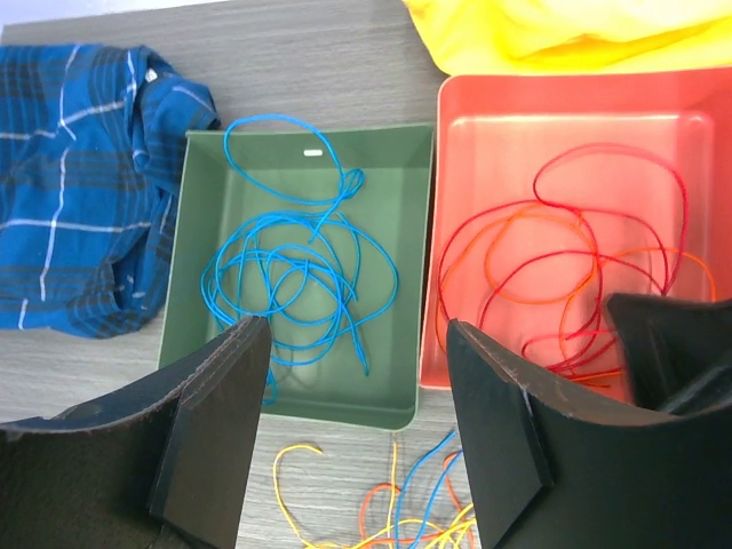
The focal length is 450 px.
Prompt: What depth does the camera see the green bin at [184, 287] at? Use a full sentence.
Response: The green bin at [184, 287] is at a depth of 334 mm.

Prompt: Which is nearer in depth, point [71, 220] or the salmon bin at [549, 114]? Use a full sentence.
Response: Of the salmon bin at [549, 114] and point [71, 220], the one nearer the lens is the salmon bin at [549, 114].

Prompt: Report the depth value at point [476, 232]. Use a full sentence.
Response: Relative to the camera, point [476, 232] sits at a depth of 329 mm.

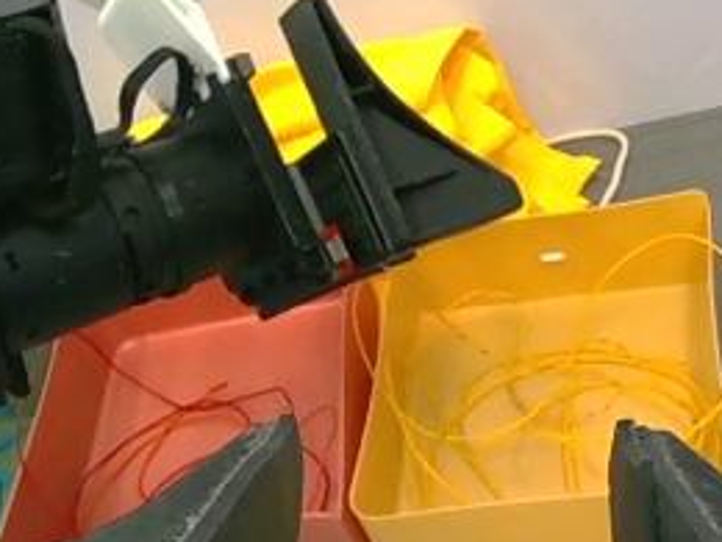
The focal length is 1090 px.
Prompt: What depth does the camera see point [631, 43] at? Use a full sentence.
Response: Point [631, 43] is at a depth of 723 mm.

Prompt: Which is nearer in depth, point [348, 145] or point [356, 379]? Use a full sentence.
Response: Of point [356, 379] and point [348, 145], the one nearer the lens is point [348, 145].

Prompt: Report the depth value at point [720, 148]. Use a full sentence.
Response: Relative to the camera, point [720, 148] sits at a depth of 718 mm.

